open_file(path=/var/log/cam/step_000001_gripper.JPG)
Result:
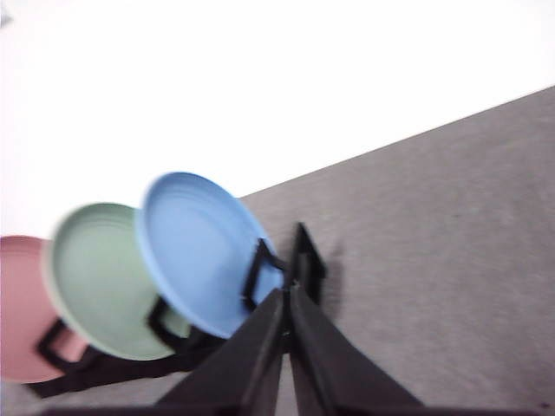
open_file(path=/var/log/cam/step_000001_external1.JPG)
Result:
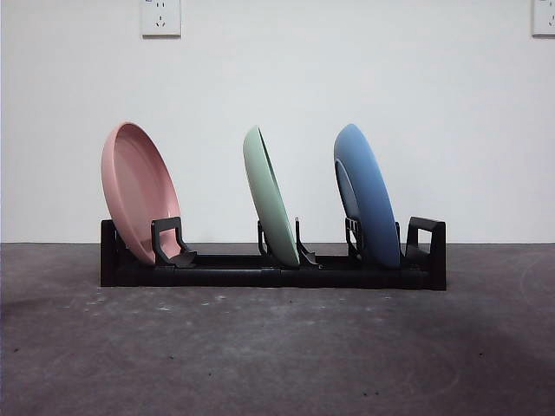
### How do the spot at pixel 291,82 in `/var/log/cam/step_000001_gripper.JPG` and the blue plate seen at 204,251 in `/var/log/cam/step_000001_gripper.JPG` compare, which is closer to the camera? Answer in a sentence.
The closer one is the blue plate seen at 204,251 in `/var/log/cam/step_000001_gripper.JPG`.

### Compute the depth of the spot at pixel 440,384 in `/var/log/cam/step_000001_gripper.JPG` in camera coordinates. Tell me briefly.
Around 12.0 inches.

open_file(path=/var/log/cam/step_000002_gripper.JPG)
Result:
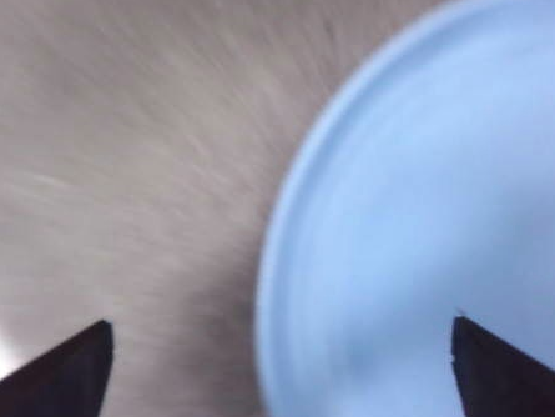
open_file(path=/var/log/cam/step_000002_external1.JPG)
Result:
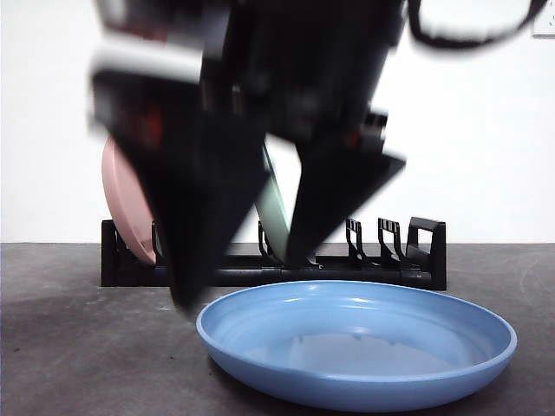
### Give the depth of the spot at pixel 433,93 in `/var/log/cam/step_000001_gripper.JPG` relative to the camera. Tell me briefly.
26.9 inches, roughly.

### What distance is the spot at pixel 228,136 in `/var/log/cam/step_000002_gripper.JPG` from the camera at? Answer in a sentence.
It's roughly 7.2 inches from the lens.

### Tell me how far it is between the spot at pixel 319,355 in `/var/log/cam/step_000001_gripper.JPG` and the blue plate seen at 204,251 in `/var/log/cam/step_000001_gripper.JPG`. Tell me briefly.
Roughly 14.5 inches in a straight line.

